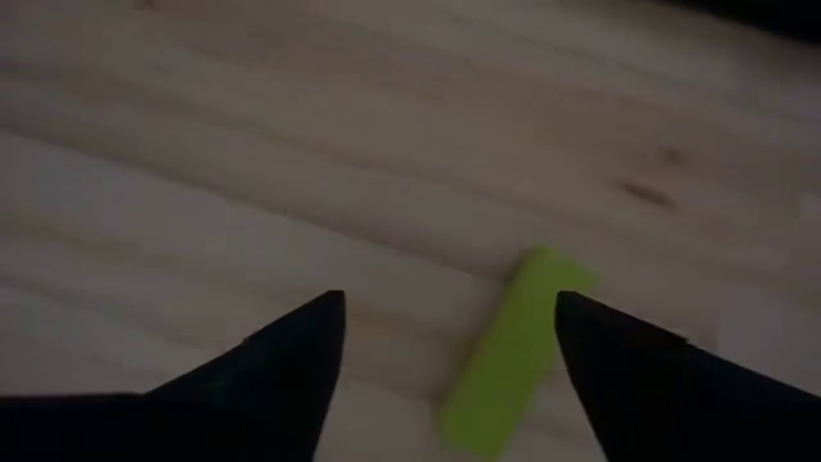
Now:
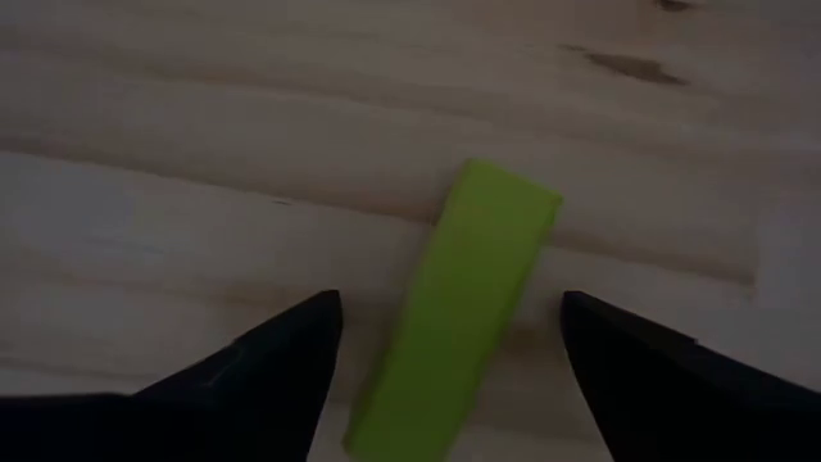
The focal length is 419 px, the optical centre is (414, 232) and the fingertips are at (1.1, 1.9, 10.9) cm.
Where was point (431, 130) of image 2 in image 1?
[509, 219]
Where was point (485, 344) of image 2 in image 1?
[537, 367]
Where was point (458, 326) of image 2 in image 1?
[520, 354]
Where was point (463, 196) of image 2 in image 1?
[531, 269]
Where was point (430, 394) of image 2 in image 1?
[496, 396]
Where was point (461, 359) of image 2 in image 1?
[519, 376]
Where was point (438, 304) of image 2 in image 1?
[507, 338]
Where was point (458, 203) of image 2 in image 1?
[529, 274]
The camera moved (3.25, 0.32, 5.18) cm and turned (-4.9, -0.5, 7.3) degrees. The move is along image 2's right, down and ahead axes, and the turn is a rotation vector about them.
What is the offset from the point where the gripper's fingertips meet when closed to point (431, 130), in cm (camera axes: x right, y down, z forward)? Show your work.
Match in image 1: (509, 219)
Lens distortion: small
Corrected for the turn = (509, 219) rotated by (4.9, 0.5, -7.3) degrees = (509, 171)
Parallax in x = 509 - 431 = 78 px
Pixels from centre = 509 - 414 = 95 px
Depth = (focal length * move right - pixels from centre * move ahead) / parallax = (419 * 3.25 - 95 * 5.18) / 78 = (1361.75 - 492.1) / 78 = 869.65 / 78 = 11.1 cm
Right of the camera = (x - centre x) * depth / focal length = (431 - 414) * 11.1 / 419 = 0.5 cm
Down from the camera = (y - centre y) * depth / focal length = (130 - 232) * 11.1 / 419 = -2.7 cm
Offset = (right, down, depth) - fingertips = (0.5, -2.7, 11.1) - (1.1, 1.9, 10.9) = (-0.6, -4.6, 0.2) cm
Would the fingertips close on that exact spot? no
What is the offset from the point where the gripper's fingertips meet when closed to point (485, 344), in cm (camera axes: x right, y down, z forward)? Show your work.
Match in image 1: (537, 367)
Lens distortion: small
Corrected for the turn = (537, 367) rotated by (4.9, 0.5, -7.3) degrees = (552, 312)
Parallax in x = 552 - 485 = 67 px
Pixels from centre = 552 - 414 = 138 px
Depth = (focal length * move right - pixels from centre * move ahead) / parallax = (419 * 3.25 - 138 * 5.18) / 67 = (1361.75 - 714.84) / 67 = 646.91 / 67 = 9.7 cm
Right of the camera = (x - centre x) * depth / focal length = (485 - 414) * 9.7 / 419 = 1.6 cm
Down from the camera = (y - centre y) * depth / focal length = (344 - 232) * 9.7 / 419 = 2.6 cm
Offset = (right, down, depth) - fingertips = (1.6, 2.6, 9.7) - (1.1, 1.9, 10.9) = (0.5, 0.7, -1.2) cm
Would the fingertips close on that exact spot? yes
